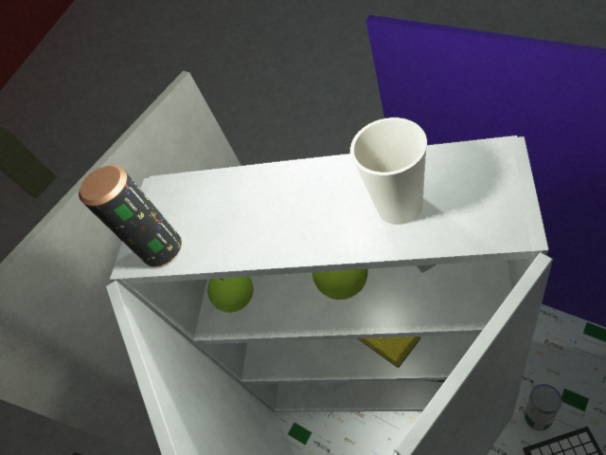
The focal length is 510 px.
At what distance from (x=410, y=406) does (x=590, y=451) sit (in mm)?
340

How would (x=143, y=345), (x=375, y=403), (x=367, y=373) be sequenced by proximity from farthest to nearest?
(x=375, y=403)
(x=367, y=373)
(x=143, y=345)

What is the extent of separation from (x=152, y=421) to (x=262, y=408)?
55.1 centimetres

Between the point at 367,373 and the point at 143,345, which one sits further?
the point at 367,373

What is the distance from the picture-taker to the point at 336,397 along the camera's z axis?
1.092m

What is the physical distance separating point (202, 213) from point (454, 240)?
320 mm

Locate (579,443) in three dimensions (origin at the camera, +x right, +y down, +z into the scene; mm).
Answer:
(516, 403, 914)

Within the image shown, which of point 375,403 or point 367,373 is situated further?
point 375,403

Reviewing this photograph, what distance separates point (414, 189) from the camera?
51.8 cm

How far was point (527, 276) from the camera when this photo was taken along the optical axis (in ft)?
1.624

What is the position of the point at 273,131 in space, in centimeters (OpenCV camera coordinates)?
(-16.9, -55.3, 293.1)

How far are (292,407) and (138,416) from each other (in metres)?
0.497

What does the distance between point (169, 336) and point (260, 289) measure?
0.164m

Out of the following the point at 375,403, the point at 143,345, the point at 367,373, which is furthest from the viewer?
the point at 375,403

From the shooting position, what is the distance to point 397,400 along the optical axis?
105.3 cm

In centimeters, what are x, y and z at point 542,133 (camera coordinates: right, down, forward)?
(56.0, -22.1, 115.1)

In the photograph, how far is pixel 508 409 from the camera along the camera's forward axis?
34.45 inches

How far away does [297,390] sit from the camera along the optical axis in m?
1.126

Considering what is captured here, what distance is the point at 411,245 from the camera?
21.72 inches

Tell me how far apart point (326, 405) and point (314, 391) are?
41mm

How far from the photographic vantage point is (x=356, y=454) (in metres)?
1.031

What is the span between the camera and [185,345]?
762 millimetres
